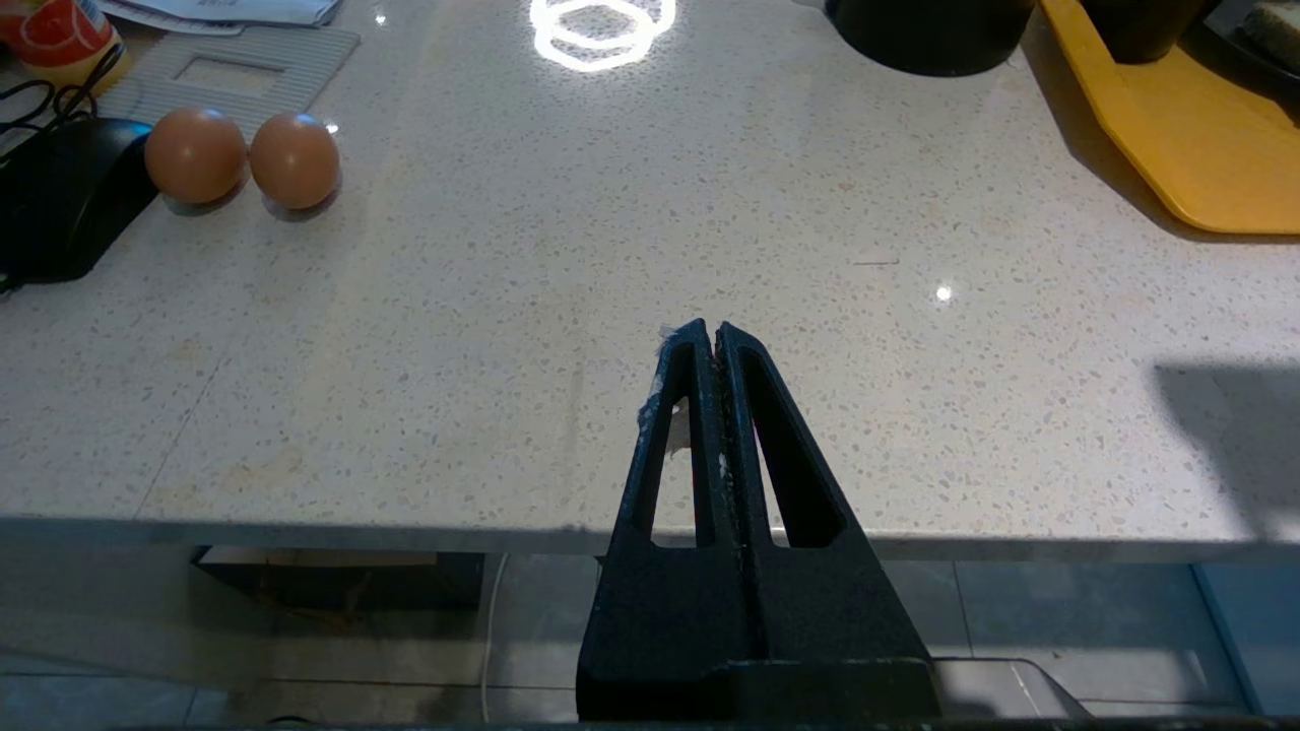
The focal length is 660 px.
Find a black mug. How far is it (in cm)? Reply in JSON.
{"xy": [927, 37], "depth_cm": 43.0}
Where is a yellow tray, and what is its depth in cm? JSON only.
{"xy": [1207, 135], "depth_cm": 41.7}
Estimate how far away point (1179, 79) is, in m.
0.448
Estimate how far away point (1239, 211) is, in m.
0.383
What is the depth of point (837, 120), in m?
0.425
